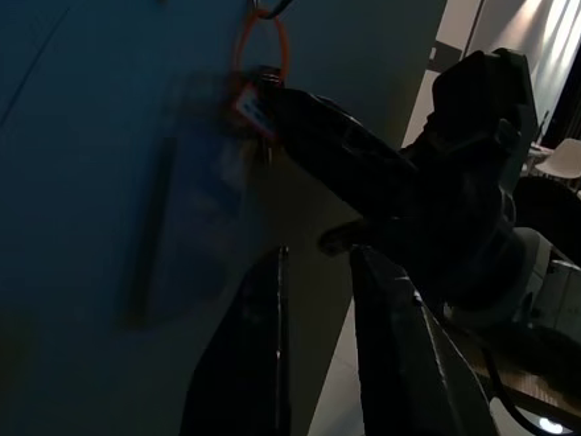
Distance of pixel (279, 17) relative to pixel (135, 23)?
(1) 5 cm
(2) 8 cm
2

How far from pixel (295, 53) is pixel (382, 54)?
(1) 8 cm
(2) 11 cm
1

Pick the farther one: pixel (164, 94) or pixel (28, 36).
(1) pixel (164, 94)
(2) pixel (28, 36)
1

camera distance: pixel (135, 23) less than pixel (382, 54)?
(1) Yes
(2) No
1

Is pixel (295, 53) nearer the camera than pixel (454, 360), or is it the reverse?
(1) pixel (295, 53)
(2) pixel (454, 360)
2

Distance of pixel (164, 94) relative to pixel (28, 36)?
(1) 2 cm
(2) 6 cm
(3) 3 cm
2

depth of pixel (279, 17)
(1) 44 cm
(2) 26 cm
2

